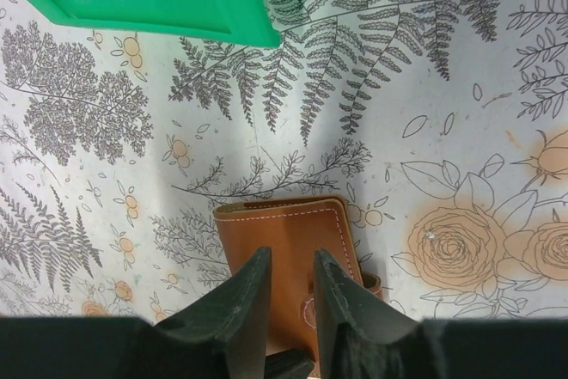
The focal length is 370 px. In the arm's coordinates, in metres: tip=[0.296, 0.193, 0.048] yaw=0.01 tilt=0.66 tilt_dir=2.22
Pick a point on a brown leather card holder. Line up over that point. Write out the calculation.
Brown leather card holder: pixel (299, 225)
Spot straight below the gripper: (316, 231)
Gap right in the picture ≈ -0.009 m
Gap up in the picture ≈ 0.002 m
Picture right, in the arm's axes = (cos(yaw), sin(yaw)) = (cos(0.01), sin(0.01)) = (1.000, 0.010)
Picture up, in the arm's axes = (-sin(yaw), cos(yaw)) = (-0.010, 1.000)
Move = gap right * picture right + gap up * picture up = -0.009 * (1.000, 0.010) + 0.002 * (-0.010, 1.000) = (-0.009, 0.002) m
New position = tip + move = (0.296, 0.193) + (-0.009, 0.002) = (0.287, 0.195) m
Length of the move = sqrt((-0.009)^2 + 0.002^2) = 0.009 m
Lined up to begin with (within 0.02 m)? 0.009 < 0.02, so yes
